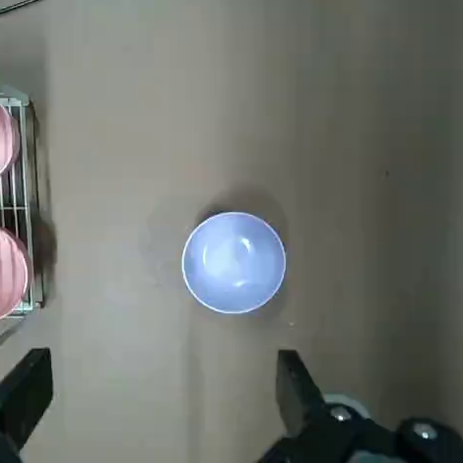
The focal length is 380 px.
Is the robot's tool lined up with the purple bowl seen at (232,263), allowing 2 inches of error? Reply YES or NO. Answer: NO
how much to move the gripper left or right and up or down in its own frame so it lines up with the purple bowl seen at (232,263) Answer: right 2.6 inches / down 1.7 inches
